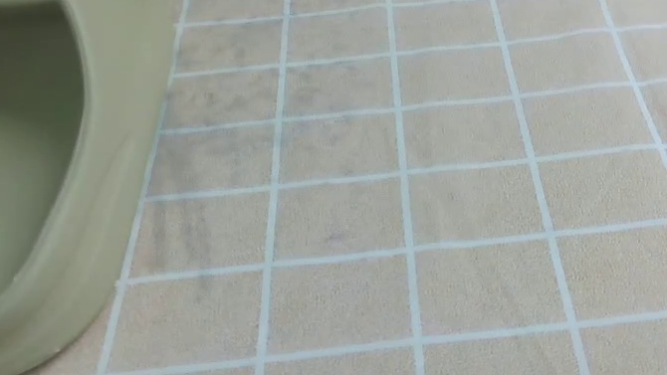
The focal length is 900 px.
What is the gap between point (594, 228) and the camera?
0.979 ft

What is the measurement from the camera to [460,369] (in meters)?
0.264

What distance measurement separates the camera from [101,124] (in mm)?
317

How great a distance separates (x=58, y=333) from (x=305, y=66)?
0.161 m

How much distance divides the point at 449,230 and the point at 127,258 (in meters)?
0.111

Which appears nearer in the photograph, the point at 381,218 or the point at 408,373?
the point at 408,373

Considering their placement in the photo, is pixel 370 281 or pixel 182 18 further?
pixel 182 18

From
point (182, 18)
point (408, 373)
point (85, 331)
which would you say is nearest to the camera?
point (408, 373)

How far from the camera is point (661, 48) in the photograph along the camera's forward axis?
0.368 metres

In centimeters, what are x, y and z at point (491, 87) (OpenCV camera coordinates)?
(6.4, -4.1, 36.3)

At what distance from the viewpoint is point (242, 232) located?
32.0 cm

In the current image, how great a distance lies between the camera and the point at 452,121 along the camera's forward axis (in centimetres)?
35.0

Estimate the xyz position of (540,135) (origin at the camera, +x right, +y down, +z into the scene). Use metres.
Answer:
(0.078, -0.020, 0.337)

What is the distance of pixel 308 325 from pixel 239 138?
0.334ft

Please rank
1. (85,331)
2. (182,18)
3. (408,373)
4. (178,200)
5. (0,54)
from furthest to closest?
(182,18) → (0,54) → (178,200) → (85,331) → (408,373)

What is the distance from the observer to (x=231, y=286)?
0.989ft

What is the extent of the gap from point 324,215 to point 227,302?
1.88 inches

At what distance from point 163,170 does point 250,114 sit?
4.3 cm

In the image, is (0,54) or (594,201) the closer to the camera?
(594,201)

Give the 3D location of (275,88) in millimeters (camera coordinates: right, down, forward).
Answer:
(-24, -42, 383)

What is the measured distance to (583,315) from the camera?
10.70 inches

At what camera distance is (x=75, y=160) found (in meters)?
0.300

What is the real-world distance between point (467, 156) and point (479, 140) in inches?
0.40
